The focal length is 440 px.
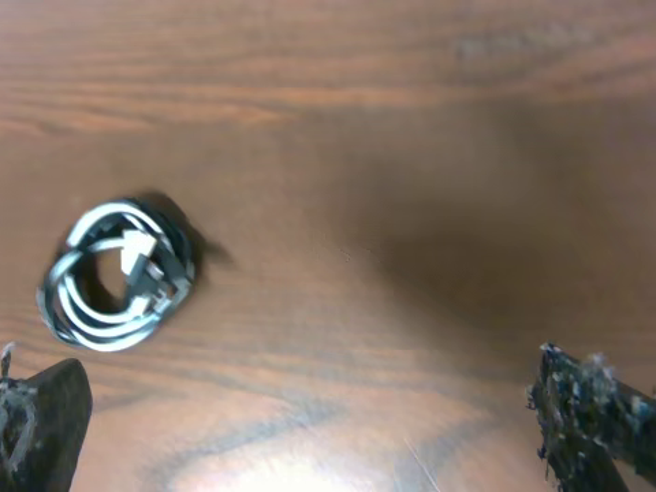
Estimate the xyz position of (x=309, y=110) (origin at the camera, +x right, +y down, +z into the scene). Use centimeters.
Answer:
(-1.2, -8.9, 29.0)

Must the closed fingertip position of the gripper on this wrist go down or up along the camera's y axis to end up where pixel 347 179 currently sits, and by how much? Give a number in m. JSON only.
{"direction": "up", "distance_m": 0.075}

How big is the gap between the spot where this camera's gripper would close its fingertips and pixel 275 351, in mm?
158

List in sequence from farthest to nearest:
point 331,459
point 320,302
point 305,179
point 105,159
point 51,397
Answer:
point 105,159, point 305,179, point 320,302, point 331,459, point 51,397

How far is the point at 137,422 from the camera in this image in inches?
9.82

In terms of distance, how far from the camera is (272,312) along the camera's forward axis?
0.256 metres

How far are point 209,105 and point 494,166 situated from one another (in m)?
0.190

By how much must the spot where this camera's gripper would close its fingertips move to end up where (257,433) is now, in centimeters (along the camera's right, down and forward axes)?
(-3.2, 6.7, 14.4)

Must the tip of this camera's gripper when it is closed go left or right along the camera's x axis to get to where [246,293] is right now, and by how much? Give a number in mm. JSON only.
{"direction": "left", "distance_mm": 43}

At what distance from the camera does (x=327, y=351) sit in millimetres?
245

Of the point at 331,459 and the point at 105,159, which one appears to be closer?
the point at 331,459

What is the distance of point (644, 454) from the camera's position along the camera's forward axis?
68 millimetres

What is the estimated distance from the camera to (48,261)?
0.288 m

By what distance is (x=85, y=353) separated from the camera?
0.266m

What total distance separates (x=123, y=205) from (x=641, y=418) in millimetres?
267

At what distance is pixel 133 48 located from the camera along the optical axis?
329 millimetres

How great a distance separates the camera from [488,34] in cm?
28.5

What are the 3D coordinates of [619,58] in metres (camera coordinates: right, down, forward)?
(0.171, -0.110, 0.268)

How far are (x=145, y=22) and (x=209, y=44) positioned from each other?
0.208ft

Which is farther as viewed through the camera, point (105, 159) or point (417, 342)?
point (105, 159)

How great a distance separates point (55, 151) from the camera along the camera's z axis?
0.313 metres

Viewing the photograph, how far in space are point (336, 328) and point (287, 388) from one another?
4.2 centimetres

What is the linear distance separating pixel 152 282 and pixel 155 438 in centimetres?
8.9

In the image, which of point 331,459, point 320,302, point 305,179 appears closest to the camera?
point 331,459

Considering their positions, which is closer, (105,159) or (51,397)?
(51,397)

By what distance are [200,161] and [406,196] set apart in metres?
0.137

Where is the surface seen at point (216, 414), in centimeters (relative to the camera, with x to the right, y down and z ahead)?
(-6.2, 9.4, 24.4)
